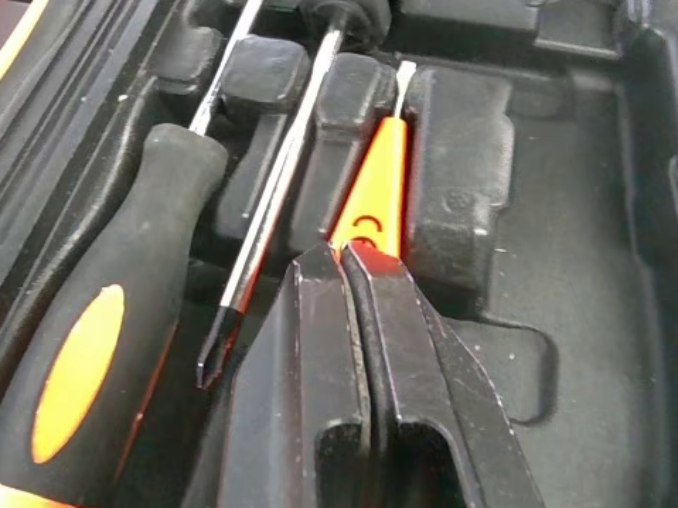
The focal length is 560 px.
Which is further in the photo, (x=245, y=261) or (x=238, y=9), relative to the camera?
(x=238, y=9)

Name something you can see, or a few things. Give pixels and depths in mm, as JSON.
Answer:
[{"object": "slim all-orange screwdriver", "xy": [375, 183], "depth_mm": 118}]

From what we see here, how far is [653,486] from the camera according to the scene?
0.109 meters

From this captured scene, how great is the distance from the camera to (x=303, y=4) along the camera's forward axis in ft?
0.471

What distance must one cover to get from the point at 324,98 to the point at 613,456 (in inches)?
3.68

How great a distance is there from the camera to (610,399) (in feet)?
0.383

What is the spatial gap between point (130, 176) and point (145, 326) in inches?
1.47

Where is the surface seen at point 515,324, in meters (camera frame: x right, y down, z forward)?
(0.037, 0.015, 0.123)

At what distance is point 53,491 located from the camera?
89 millimetres

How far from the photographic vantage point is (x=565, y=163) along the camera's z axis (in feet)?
0.460

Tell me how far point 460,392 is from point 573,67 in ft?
0.349

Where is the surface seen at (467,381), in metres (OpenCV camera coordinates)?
(0.019, 0.019, 0.086)

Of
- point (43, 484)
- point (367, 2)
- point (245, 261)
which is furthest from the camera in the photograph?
point (367, 2)

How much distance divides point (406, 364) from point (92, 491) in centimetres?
5.9

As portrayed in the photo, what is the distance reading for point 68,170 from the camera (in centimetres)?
11.2

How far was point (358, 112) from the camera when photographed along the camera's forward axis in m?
0.124

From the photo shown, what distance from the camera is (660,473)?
0.109 meters

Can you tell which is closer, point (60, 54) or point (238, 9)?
point (60, 54)
